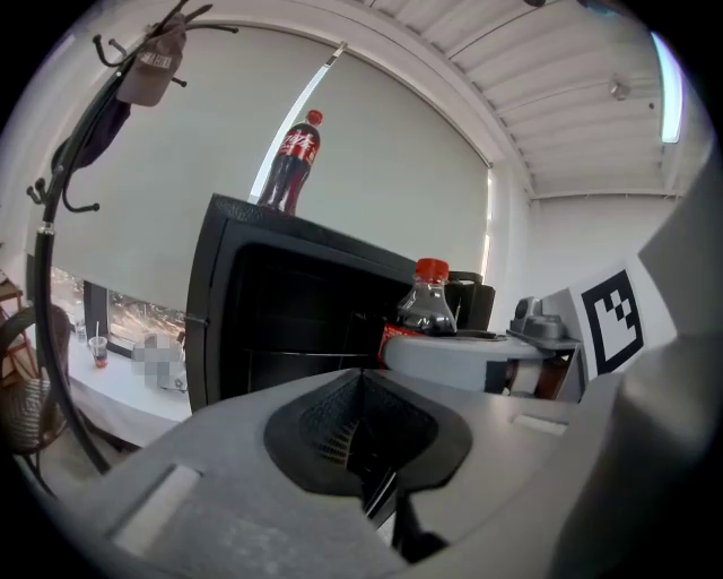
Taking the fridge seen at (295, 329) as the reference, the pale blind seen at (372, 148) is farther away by 12 inches.
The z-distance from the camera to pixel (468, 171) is 46 inches.
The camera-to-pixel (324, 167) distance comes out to 27 inches.
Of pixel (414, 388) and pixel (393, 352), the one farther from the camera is pixel (393, 352).
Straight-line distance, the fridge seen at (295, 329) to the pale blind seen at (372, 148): 38 inches.
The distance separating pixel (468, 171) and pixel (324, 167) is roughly 51 inches.
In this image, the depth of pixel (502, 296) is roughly 48 inches.
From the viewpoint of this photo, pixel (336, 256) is 7 inches away.
